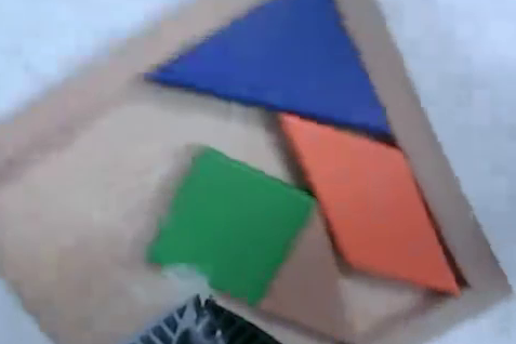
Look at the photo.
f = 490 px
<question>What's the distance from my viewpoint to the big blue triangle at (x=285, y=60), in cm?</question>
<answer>12.2 cm.</answer>
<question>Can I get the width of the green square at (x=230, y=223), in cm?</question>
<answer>3.6 cm.</answer>
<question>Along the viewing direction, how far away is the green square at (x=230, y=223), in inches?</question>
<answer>5.3 in.</answer>
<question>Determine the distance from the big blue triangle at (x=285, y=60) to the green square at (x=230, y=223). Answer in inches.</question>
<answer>1.8 in.</answer>
